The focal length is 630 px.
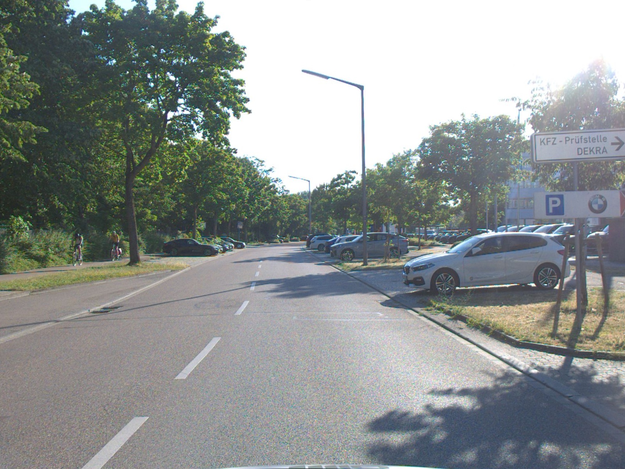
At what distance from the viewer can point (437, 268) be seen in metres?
16.1

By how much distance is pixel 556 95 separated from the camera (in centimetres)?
1144

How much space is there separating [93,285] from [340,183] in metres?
32.8

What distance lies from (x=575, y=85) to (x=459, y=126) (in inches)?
971

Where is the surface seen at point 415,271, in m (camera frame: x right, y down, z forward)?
(2.71, 0.91, 16.57)

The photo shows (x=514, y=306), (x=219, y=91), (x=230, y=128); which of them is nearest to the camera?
(x=514, y=306)

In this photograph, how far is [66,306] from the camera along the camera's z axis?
52.5 ft

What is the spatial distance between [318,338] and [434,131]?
91.4 feet

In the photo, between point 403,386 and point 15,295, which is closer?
point 403,386

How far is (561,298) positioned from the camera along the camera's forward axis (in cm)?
1427

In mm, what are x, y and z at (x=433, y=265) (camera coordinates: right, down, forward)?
(3082, 764, 16089)

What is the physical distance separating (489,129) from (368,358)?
94.0ft

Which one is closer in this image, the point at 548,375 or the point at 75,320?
the point at 548,375

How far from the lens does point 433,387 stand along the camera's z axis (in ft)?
21.5

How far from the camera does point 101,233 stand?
48.4 m

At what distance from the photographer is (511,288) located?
1688cm

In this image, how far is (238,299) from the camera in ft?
53.6

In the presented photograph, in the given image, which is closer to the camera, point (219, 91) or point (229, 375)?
point (229, 375)

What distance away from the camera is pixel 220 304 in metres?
15.5

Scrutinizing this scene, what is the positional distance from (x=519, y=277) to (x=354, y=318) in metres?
5.98

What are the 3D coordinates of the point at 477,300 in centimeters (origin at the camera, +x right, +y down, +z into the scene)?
(377, 144, 1443)

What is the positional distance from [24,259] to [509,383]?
2768cm

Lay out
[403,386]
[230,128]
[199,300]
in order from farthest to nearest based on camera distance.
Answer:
[230,128] > [199,300] > [403,386]
